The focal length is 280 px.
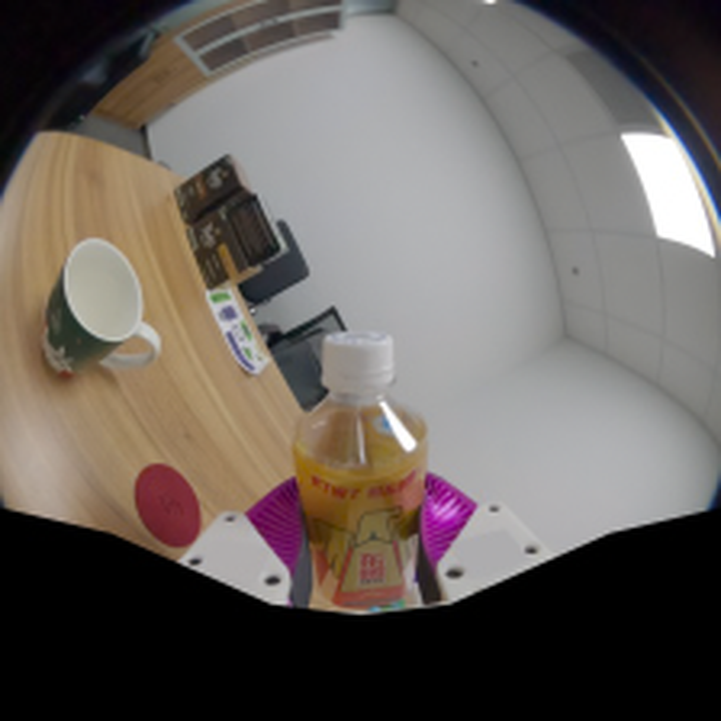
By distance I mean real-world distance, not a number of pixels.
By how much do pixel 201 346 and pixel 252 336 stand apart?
0.223m

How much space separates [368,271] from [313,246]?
361 mm

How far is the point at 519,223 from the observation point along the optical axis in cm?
158.0

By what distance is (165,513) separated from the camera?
0.187 meters

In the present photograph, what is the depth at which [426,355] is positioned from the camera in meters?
1.839

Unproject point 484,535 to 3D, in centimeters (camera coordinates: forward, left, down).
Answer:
(7.3, -4.1, 5.9)

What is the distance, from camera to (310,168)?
1.371 m

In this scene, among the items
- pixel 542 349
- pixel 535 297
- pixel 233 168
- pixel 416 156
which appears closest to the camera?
pixel 233 168

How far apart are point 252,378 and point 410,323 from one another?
1.348 metres

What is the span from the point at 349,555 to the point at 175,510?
0.223m

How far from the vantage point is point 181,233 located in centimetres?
43.3

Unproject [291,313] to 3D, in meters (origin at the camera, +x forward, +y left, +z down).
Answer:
(1.657, 0.431, -0.274)

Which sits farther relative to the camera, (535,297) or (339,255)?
(535,297)

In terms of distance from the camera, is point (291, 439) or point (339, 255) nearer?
point (291, 439)

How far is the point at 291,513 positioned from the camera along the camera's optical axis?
0.097 metres

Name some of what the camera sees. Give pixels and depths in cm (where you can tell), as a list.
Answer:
- white wall (548,355): 187.3 cm
- bottle (358,477): 8.5 cm
- white mug (101,310)
- light wooden tabletop (98,226)

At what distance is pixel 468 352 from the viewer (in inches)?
73.33

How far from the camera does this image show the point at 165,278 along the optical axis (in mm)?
348
